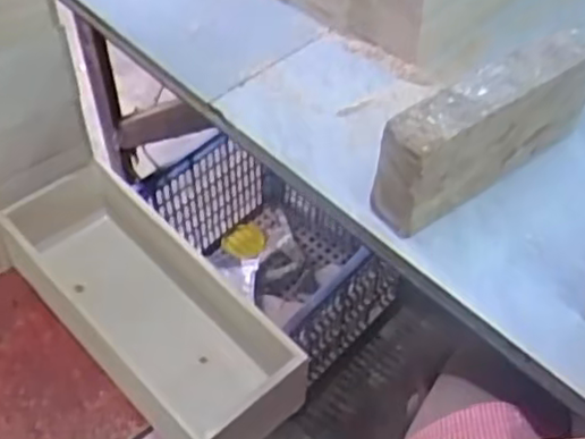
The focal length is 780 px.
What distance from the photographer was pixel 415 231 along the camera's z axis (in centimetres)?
61.8

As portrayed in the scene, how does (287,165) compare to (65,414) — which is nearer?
(287,165)

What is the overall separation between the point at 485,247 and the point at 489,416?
5.13 inches

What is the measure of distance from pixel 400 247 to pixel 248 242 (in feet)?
2.781

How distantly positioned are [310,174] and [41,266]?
34.3cm

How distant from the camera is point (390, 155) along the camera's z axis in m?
0.561

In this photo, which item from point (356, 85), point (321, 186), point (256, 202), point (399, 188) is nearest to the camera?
point (399, 188)

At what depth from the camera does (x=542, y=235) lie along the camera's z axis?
0.628 meters

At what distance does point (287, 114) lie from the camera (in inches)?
27.80

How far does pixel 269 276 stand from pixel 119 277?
0.555 m

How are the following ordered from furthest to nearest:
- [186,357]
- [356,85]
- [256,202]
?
[256,202] → [186,357] → [356,85]

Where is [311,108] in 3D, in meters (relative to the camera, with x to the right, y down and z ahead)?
(0.017, -0.102, 0.712)

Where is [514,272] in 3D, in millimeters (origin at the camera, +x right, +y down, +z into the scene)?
(171, 41, 600)

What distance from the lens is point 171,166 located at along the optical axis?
3.996 ft

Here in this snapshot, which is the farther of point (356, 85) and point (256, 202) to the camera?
point (256, 202)

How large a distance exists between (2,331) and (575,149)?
23.62 inches

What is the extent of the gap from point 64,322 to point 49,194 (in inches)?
5.38

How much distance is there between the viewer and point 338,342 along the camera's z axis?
1276mm

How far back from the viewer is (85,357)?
80.8cm

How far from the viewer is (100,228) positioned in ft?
2.960

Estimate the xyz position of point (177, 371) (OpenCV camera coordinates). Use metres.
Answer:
(-0.115, 0.152, 0.790)

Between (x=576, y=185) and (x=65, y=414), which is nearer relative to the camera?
(x=576, y=185)

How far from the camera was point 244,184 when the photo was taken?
4.644ft
